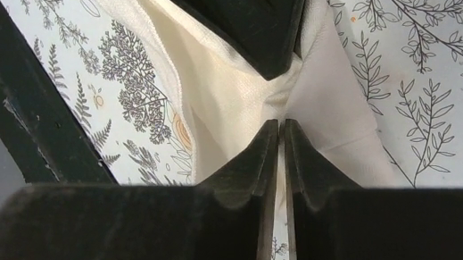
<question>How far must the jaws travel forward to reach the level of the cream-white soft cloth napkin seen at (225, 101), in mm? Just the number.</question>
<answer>30</answer>
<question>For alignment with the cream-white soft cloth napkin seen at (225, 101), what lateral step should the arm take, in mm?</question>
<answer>left 30</answer>
